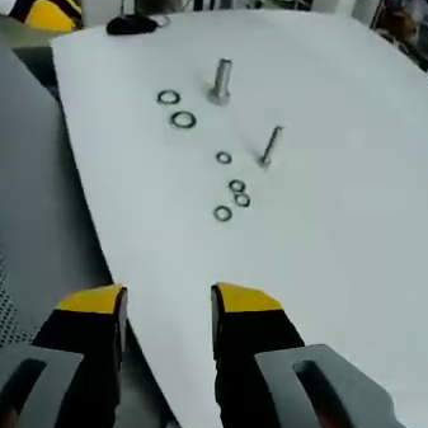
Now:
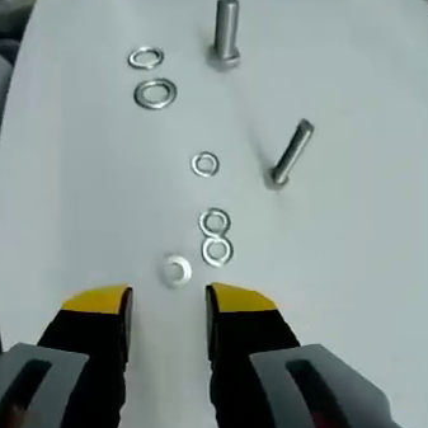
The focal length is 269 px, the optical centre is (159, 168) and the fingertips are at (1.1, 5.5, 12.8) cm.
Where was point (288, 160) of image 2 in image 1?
[270, 149]
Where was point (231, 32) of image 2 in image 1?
[226, 80]
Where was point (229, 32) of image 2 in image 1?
[224, 81]
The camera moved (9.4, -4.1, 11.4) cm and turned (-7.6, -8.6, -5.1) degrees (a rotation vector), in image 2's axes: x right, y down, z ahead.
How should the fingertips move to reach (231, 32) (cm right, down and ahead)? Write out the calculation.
Match in image 1: (226, 80)
Lens distortion: large, but it mostly cancels out here
Without the rotation = (226, 80) rotated by (7.6, 8.6, 5.1) degrees = (286, 41)
Parallax in x = 286 - 231 = 55 px
Pixels from centre = 286 - 159 = 127 px
Depth = (focal length × move right - pixels from centre × move ahead) / parallax = (269 × 9.4 - 127 × 11.4) / 55 = (2528.6 - 1447.8) / 55 = 1080.8 / 55 = 19.7 cm
Right of the camera ≈ 6.0 cm
Down from the camera ≈ -11.3 cm
From the fingertips = (right, down, depth) - fingertips = (6.0, -11.3, 19.7) - (1.1, 5.5, 12.8) = (4.9, -16.8, 6.9) cm
Would closing now pinch that exact spot? no
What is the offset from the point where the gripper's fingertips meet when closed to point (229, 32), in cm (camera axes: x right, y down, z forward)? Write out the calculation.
Match in image 1: (224, 81)
Lens distortion: large, but it mostly cancels out here
Without the rotation = (224, 81) rotated by (7.6, 8.6, 5.1) degrees = (284, 42)
Parallax in x = 284 - 229 = 55 px
Pixels from centre = 284 - 159 = 125 px
Depth = (focal length × move right - pixels from centre × move ahead) / parallax = (269 × 9.4 - 125 × 11.4) / 55 = (2528.6 - 1425) / 55 = 1103.6 / 55 = 20.1 cm
Right of the camera ≈ 5.9 cm
Down from the camera ≈ -11.4 cm
From the fingertips = (right, down, depth) - fingertips = (5.9, -11.4, 20.1) - (1.1, 5.5, 12.8) = (4.8, -16.9, 7.3) cm
Would closing now pinch that exact spot? no
